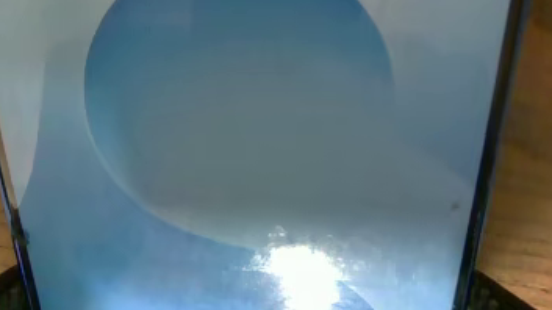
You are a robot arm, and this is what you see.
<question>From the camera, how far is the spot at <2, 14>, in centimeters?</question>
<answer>Roughly 6.9 cm.</answer>
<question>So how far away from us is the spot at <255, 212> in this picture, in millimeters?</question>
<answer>Its depth is about 83 mm.</answer>
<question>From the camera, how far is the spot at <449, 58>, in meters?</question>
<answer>It's 0.075 m away.</answer>
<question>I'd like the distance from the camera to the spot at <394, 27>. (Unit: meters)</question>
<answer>About 0.072 m from the camera.</answer>
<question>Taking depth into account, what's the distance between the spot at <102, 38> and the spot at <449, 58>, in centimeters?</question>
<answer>roughly 5.0 cm</answer>
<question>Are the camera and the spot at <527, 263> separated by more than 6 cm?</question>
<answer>yes</answer>
